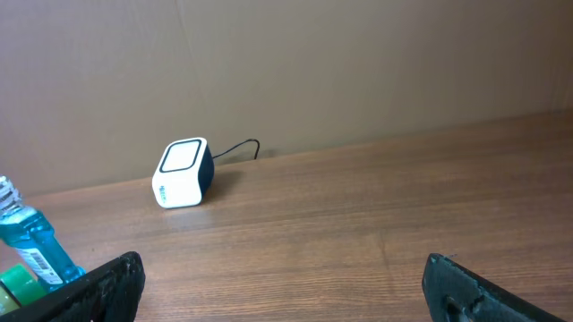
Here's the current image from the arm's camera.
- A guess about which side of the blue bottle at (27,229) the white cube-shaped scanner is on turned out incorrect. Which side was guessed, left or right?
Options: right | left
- left
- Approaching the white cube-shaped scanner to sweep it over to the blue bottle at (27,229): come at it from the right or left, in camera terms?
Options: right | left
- right
